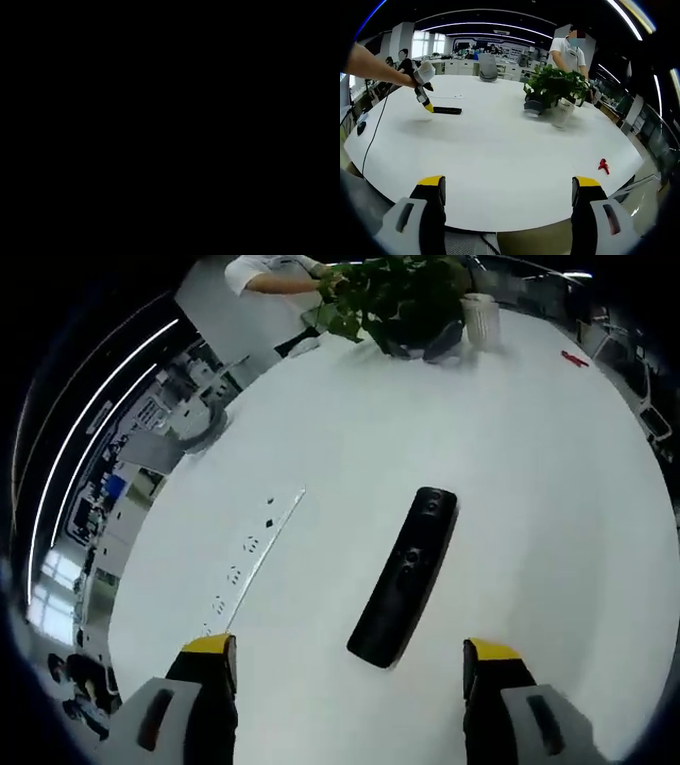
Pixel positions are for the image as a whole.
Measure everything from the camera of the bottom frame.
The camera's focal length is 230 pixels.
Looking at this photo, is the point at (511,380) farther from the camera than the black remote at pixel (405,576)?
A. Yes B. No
A.
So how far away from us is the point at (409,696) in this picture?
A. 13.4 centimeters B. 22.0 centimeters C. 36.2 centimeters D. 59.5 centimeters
A.
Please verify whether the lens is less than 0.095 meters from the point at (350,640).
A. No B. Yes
A.
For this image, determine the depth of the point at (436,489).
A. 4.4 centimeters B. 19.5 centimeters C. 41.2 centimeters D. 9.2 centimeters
B.
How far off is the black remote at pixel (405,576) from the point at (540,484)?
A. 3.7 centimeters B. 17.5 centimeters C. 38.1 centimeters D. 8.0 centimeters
B.
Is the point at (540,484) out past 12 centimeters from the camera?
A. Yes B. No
A.
